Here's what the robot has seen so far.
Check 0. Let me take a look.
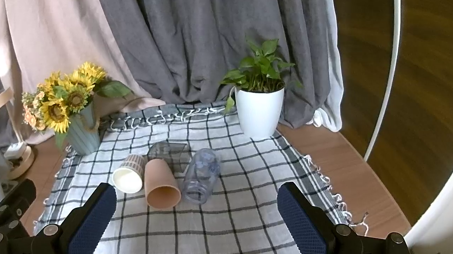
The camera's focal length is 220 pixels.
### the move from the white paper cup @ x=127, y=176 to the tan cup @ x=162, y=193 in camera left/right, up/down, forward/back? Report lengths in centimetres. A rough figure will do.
Right: 8 cm, down: 3 cm, back: 1 cm

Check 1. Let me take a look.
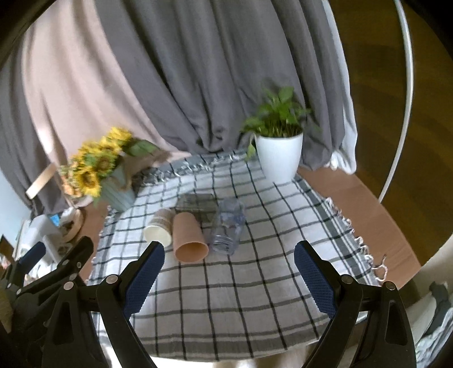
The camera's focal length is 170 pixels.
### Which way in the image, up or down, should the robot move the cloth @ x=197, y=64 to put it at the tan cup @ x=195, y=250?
Down

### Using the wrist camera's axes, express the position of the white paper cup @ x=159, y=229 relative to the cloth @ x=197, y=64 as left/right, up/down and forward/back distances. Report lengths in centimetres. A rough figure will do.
Left: 7 cm, down: 48 cm, back: 4 cm

